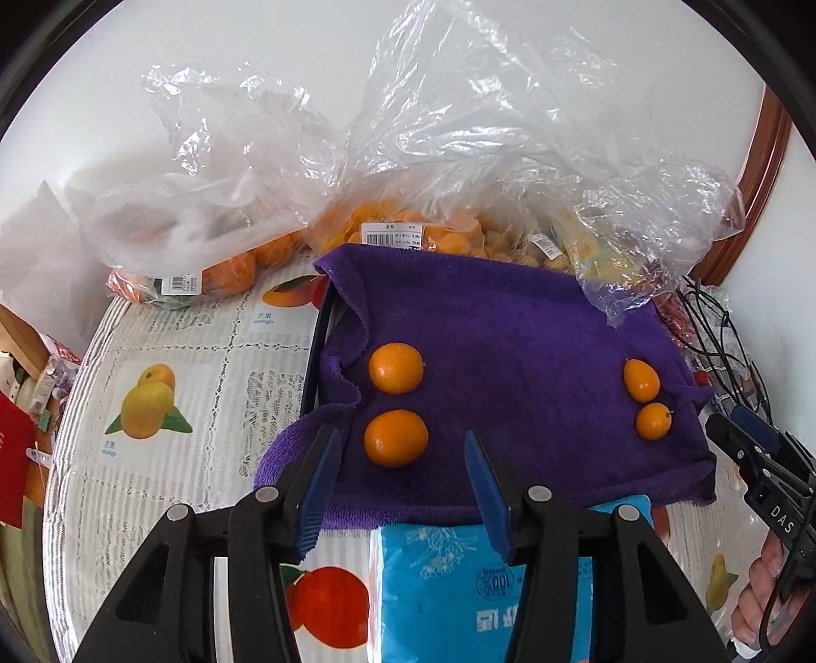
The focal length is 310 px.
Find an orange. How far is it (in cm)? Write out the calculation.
Pixel: (395, 438)
Edges: (365, 450), (425, 426)
Size in pixels = √((425 − 365)² + (450 − 426)²) = 65 px
Real size ≈ 3.6 cm
Depth = focal length × real size / size in pixels = 310 × 3.6 / 65 = 17.2 cm
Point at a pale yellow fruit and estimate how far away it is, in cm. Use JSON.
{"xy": [159, 371], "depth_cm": 19.4}
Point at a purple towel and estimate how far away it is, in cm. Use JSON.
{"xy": [525, 364], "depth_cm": 23.7}
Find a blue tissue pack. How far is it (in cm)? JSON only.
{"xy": [446, 594], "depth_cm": 9.4}
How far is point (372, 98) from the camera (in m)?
0.131
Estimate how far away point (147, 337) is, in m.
0.210
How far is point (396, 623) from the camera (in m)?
0.086
